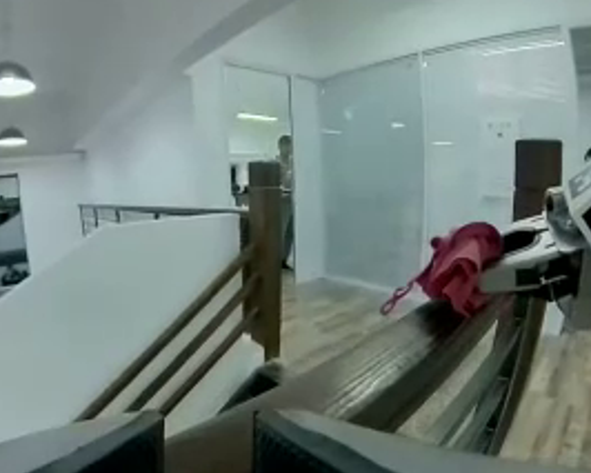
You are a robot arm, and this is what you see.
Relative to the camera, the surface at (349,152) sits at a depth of 3.9 m.
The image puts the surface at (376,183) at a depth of 3.7 m.
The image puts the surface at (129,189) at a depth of 4.3 m.
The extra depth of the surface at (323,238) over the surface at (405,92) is 1.0 m.
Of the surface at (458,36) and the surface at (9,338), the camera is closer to the surface at (9,338).
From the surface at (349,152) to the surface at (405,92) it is 0.9 m.
